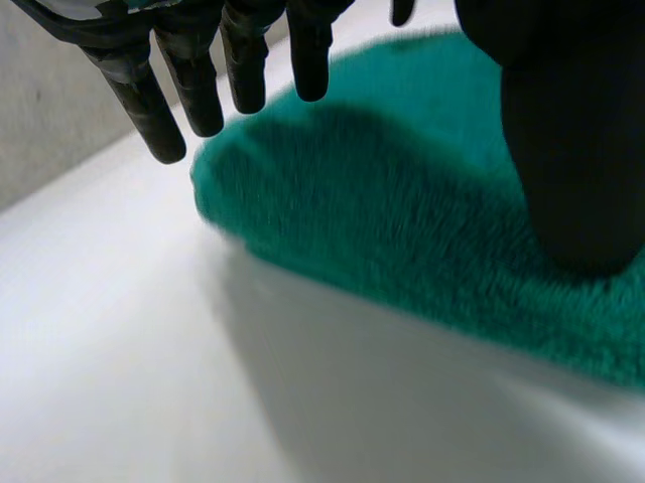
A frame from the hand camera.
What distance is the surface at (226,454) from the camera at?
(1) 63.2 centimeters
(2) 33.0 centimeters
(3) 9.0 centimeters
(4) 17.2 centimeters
4
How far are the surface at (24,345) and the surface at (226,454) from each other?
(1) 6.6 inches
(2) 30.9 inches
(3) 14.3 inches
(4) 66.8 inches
1
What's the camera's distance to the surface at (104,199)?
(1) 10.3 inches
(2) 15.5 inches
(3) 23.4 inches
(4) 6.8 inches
2
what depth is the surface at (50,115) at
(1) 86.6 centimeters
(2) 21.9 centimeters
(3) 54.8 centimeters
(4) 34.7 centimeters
3
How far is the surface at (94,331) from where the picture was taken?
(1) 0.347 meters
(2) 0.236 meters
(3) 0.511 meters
2
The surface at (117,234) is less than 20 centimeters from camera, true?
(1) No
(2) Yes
1
